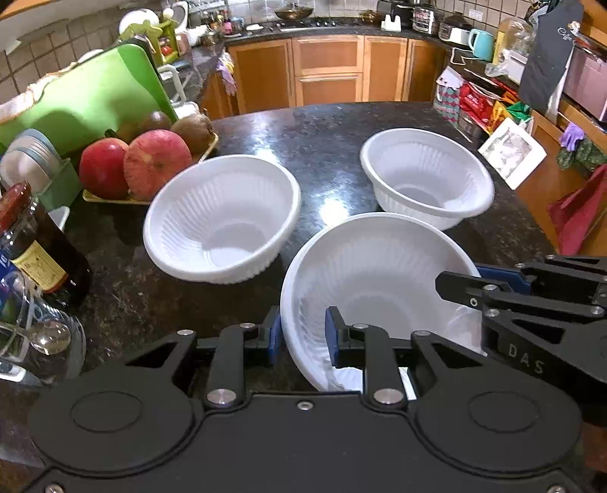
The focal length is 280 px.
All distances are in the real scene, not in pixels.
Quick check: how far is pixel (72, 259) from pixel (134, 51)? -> Approx. 29.1 centimetres.
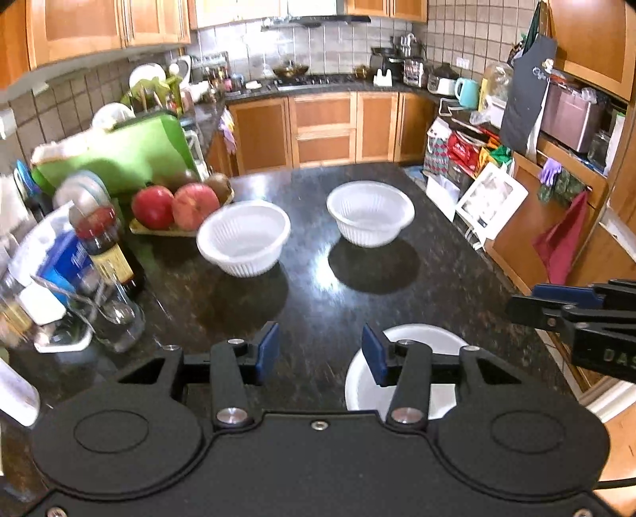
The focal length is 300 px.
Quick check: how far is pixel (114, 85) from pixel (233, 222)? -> Approx. 164.6 centimetres.
